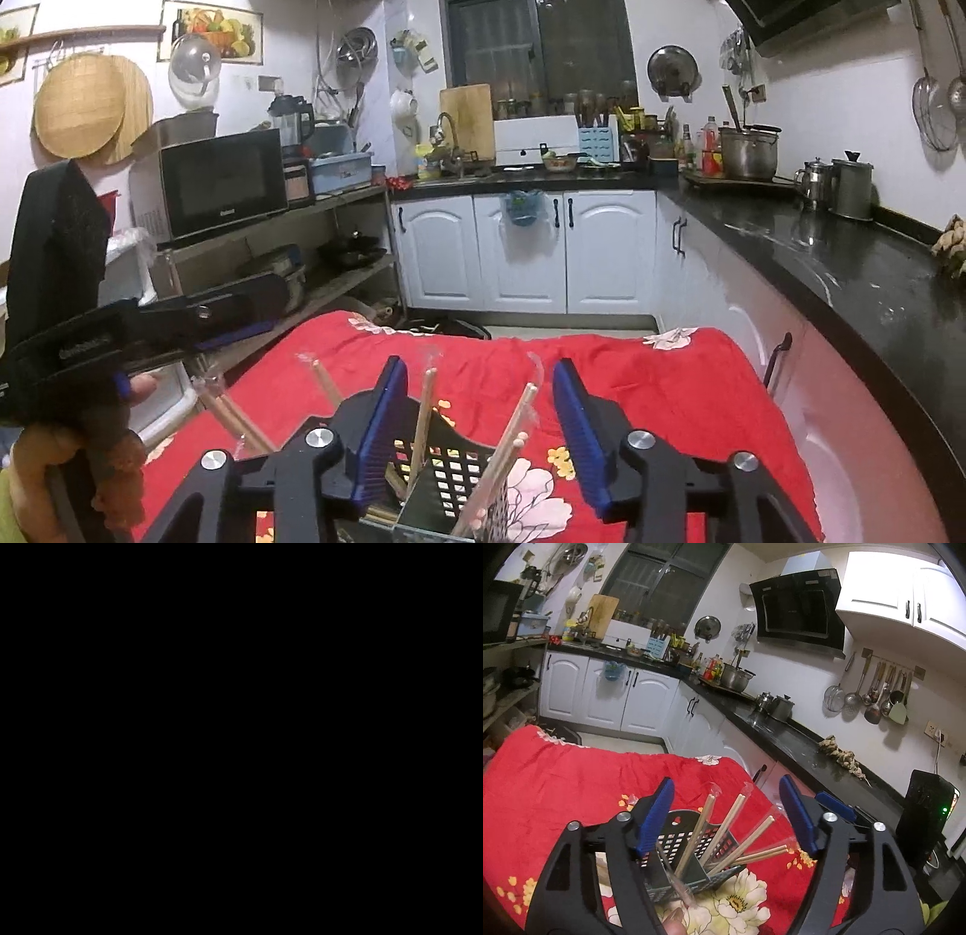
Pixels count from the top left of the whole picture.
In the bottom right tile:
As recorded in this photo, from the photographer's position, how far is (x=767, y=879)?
290mm

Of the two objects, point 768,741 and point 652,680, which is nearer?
point 768,741

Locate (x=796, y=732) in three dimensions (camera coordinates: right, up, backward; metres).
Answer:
(0.426, 0.013, -1.041)

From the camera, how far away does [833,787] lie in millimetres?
450

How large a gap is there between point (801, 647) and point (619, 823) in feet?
4.729

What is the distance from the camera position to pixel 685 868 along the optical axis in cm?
21.1

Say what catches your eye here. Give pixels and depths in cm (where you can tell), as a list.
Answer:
- red floral tablecloth (559, 784)
- grey perforated plastic utensil basket (694, 858): 20.7 cm

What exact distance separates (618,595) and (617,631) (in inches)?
19.13

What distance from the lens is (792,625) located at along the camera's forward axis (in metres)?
1.148

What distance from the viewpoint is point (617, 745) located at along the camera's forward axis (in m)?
1.436

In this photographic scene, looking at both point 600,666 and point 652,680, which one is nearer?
point 600,666

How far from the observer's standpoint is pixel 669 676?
4.884 feet

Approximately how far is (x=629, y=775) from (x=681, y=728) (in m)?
0.969

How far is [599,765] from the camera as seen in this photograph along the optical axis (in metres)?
0.394

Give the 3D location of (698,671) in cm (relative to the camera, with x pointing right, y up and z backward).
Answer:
(-28.5, 70.9, -198.5)

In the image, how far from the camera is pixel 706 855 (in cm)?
24.4

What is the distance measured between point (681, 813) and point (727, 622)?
2.292 metres

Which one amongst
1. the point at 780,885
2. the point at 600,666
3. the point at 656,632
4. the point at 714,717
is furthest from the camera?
the point at 656,632
